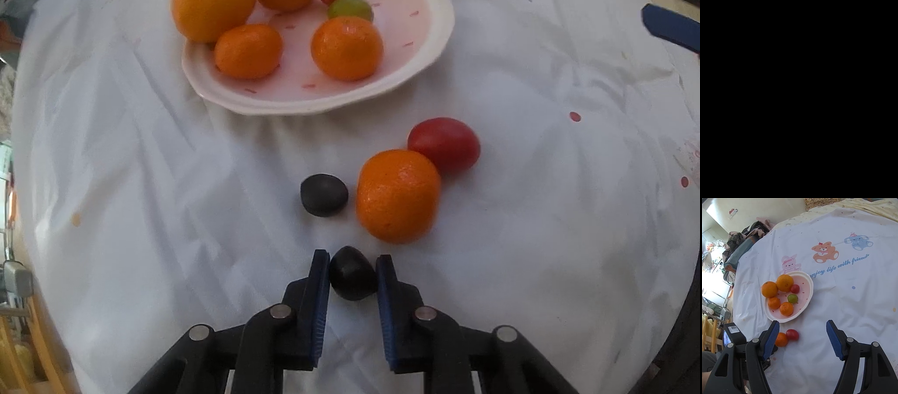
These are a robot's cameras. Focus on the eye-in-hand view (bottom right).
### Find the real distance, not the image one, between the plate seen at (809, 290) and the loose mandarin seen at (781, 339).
16.9 cm

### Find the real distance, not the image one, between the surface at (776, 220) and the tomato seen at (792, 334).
159.4 cm

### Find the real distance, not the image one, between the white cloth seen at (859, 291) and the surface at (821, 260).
18.5 cm

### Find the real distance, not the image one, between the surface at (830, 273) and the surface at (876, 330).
21.9 cm

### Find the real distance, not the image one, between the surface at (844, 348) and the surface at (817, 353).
16.0 cm

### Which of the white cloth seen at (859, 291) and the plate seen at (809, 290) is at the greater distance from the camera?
The plate

